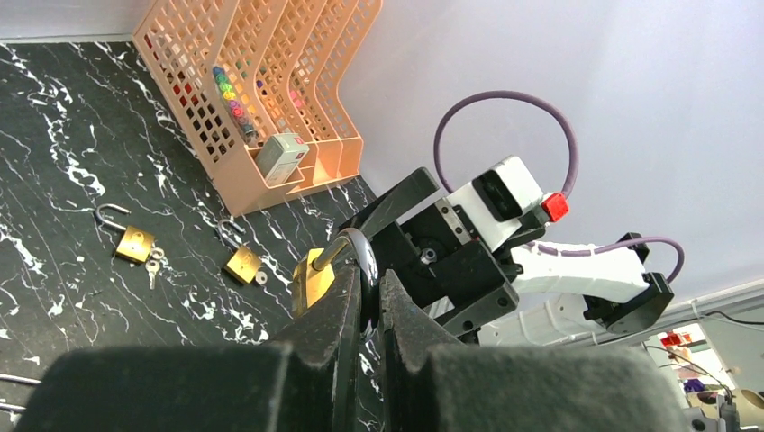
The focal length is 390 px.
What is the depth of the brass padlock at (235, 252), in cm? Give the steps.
Real size ≈ 9.9 cm
Endpoints: (218, 221), (251, 280)
Size in pixels = √((251 − 218)² + (280 − 221)²) = 68 px
Depth = focal length × real size ÷ size in pixels = 390 × 9.9 ÷ 68 = 56.8 cm
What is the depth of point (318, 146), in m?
0.672
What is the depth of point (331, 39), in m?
0.696
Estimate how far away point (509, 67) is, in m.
0.761
